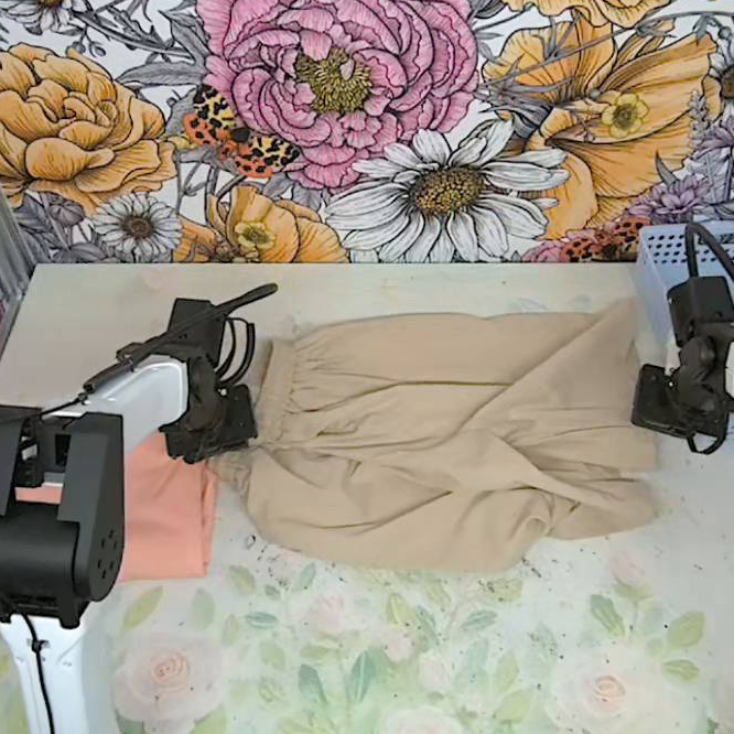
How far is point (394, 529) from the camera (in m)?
0.95
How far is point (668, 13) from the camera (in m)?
0.99
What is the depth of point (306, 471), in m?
0.97
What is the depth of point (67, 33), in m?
0.99
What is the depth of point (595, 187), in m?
1.17
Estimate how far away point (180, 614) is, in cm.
90.9
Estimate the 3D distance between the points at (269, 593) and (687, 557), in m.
0.47
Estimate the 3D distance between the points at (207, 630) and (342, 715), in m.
0.17
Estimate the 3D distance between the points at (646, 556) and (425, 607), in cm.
26.1
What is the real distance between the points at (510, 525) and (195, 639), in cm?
36.3
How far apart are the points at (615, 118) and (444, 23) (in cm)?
26.2
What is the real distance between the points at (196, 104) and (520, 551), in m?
0.68
